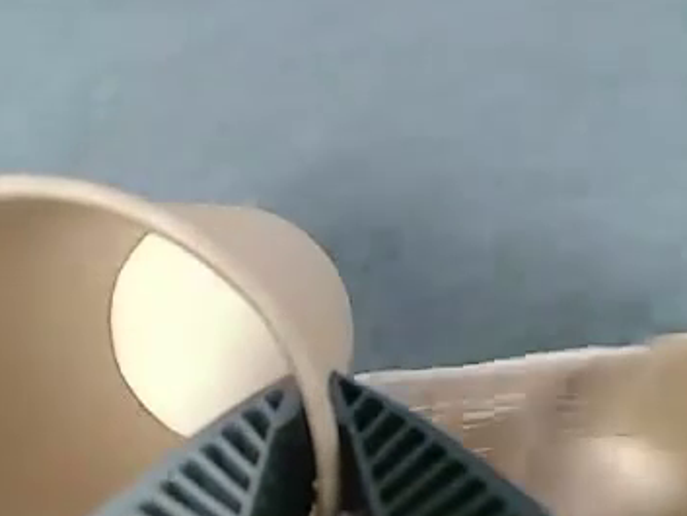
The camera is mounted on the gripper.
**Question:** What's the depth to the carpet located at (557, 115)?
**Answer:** About 42.3 centimetres.

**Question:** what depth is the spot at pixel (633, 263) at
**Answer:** About 40.3 centimetres.

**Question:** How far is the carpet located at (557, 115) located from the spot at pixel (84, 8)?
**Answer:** About 22.5 centimetres.

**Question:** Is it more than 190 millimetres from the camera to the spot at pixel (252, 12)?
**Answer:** Yep.

